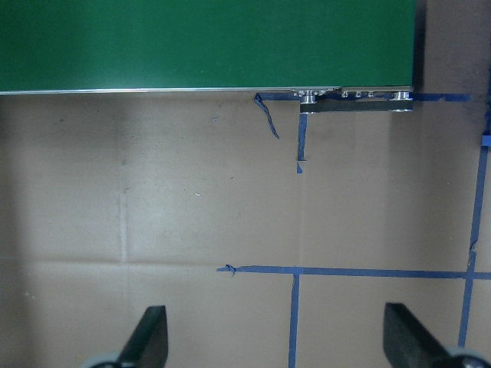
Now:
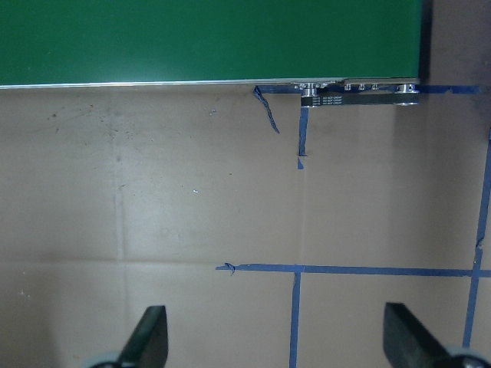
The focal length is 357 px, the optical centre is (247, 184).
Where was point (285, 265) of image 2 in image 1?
[285, 267]
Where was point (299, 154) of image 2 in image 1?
[298, 159]
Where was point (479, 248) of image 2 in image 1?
[473, 250]
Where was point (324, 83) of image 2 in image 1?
[322, 90]
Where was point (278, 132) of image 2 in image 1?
[278, 137]
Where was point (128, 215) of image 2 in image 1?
[132, 217]
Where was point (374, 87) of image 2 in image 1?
[370, 95]
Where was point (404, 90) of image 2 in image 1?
[399, 98]
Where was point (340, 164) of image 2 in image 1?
[337, 168]
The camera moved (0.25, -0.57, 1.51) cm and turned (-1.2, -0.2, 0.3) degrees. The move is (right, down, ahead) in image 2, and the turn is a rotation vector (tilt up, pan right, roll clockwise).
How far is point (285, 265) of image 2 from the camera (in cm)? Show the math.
Same point in image 1: (285, 267)
Lens distortion: small
Without the rotation = (285, 267) rotated by (1.2, 0.2, -0.3) degrees = (286, 259)
Disparity in y = 259 - 265 = -6 px, too small to triangulate
Depth by eye ~ 49.2 cm
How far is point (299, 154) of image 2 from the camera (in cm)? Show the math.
Same point in image 1: (298, 159)
Lens distortion: small
Without the rotation = (298, 159) rotated by (1.2, 0.2, -0.3) degrees = (299, 151)
Disparity in y = 151 - 154 = -3 px, too small to triangulate
Depth by eye ~ 46.6 cm
